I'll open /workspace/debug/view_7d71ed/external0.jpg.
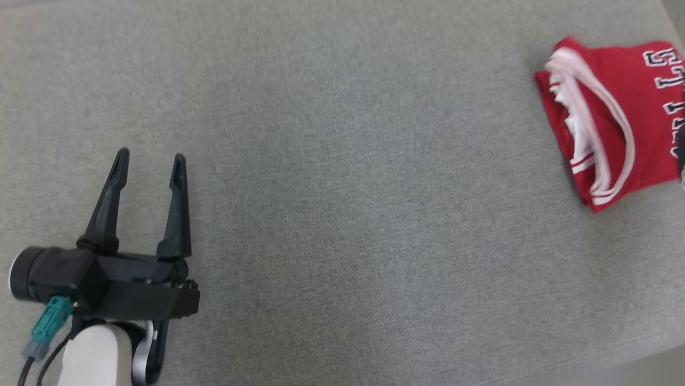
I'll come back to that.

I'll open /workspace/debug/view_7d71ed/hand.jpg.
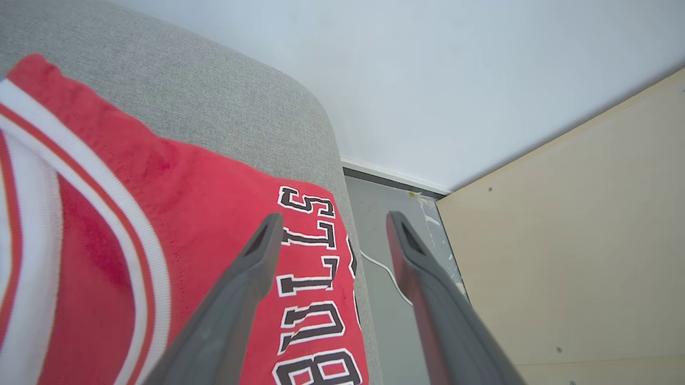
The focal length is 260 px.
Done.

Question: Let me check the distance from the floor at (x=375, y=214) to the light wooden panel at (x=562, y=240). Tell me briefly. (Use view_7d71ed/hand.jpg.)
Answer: 52 centimeters

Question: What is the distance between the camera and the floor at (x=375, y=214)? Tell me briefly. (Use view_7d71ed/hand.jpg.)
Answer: 82 centimeters, roughly.

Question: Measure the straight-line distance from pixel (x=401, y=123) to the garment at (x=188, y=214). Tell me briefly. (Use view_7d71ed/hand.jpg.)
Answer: Around 59 centimeters, point to point.

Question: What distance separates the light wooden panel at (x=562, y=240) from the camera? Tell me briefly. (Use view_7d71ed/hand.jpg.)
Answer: Approximately 70 centimeters.

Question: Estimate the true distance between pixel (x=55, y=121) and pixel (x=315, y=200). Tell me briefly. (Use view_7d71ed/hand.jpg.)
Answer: Somewhere around 17 centimeters.

